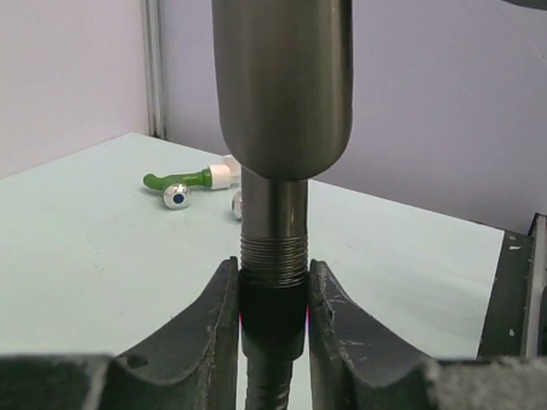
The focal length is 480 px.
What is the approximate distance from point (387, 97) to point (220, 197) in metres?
0.307

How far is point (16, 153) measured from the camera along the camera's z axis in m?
0.733

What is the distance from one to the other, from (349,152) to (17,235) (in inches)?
20.51

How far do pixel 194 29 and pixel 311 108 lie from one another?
846 millimetres

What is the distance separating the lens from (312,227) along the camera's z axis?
64.3 cm

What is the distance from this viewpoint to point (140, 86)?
3.067 feet

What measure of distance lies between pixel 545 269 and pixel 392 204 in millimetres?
226

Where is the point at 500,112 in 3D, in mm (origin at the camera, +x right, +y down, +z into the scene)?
(328, -134, 677)

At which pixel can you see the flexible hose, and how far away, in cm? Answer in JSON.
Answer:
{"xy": [275, 313], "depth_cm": 11.9}

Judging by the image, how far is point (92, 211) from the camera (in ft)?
2.137

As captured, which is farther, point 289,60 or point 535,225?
point 535,225

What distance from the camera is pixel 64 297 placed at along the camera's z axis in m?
0.490

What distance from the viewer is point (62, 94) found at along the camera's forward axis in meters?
0.778

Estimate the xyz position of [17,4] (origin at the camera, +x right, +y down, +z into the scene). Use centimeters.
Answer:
(-36.2, -28.4, 67.4)

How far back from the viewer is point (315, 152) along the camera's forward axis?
11.1cm

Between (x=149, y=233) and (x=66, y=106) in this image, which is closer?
(x=149, y=233)

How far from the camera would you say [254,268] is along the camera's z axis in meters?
0.124

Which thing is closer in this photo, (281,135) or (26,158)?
(281,135)
